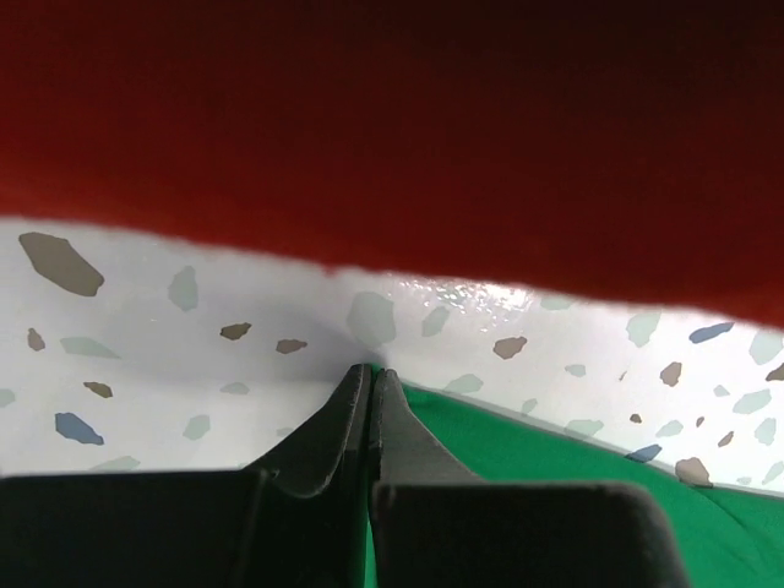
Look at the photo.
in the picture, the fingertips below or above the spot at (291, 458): above
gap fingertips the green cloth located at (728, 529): 187 millimeters
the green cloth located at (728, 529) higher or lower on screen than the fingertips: lower
